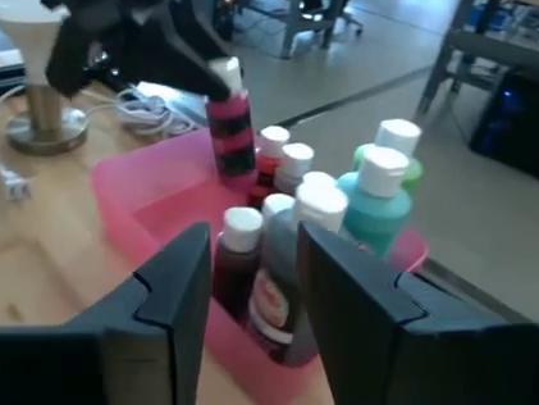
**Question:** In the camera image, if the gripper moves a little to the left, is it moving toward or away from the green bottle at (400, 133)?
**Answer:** away from

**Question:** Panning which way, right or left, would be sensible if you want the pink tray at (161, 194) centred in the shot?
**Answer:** left

